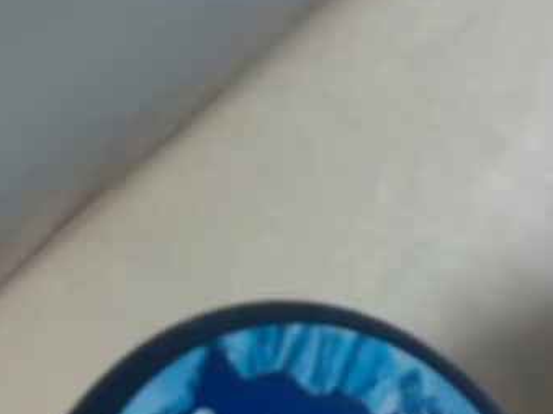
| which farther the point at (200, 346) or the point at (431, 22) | the point at (431, 22) |
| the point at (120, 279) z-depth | 29.2 cm |
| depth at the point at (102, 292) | 29.2 cm |
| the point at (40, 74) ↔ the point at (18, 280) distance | 6.4 cm |
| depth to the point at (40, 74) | 27.0 cm |
